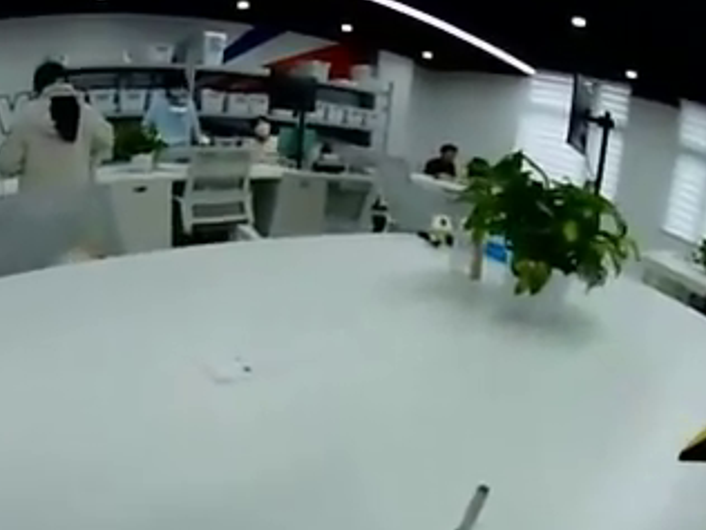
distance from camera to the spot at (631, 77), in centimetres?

around 509.5 centimetres

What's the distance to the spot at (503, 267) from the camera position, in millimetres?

around 1416 millimetres

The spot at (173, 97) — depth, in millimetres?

around 5319 millimetres

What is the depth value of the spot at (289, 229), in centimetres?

around 342.6 centimetres

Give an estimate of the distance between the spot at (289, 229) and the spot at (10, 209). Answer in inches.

around 96.9 inches

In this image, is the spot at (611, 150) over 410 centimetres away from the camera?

yes

